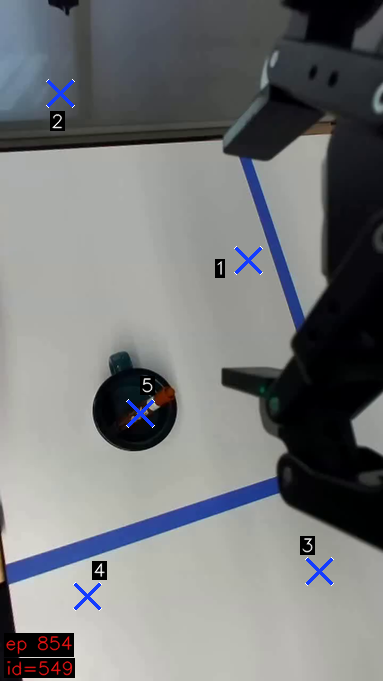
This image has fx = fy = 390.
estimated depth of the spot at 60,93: 118.3cm
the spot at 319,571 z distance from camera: 58.0cm
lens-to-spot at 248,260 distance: 69.0cm
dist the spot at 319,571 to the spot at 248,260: 50.4cm
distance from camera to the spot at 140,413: 50.6cm
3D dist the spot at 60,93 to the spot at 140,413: 112.8cm
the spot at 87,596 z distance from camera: 49.9cm
